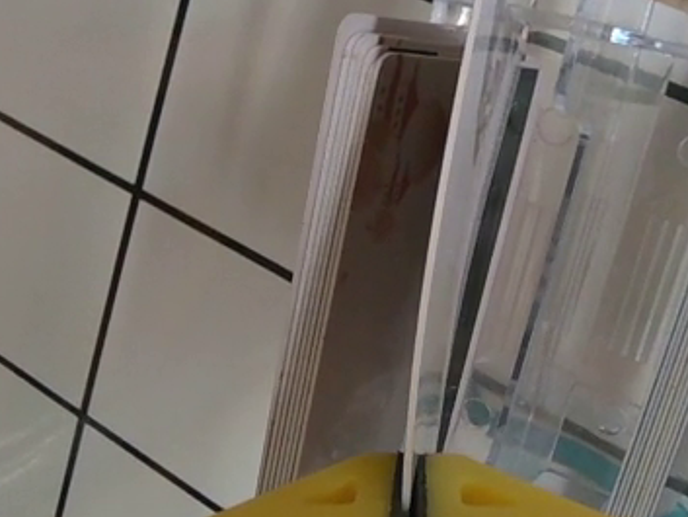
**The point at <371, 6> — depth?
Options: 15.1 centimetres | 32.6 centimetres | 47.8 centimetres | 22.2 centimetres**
22.2 centimetres

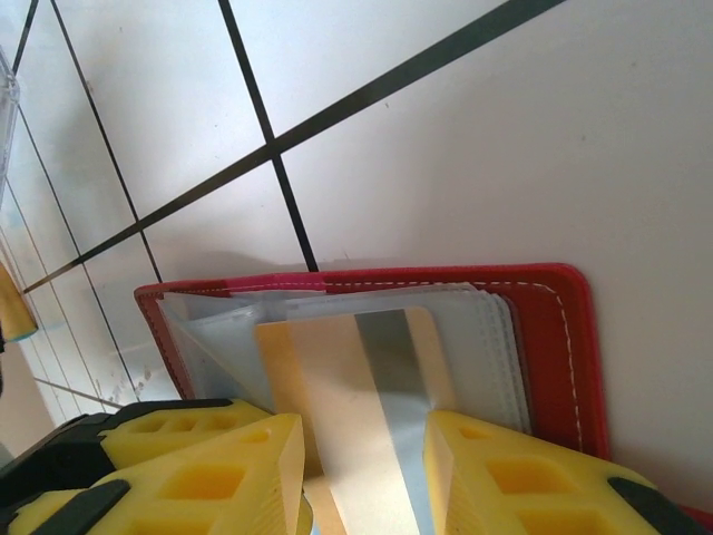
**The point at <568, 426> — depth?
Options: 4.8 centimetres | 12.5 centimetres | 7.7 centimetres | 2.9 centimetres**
7.7 centimetres

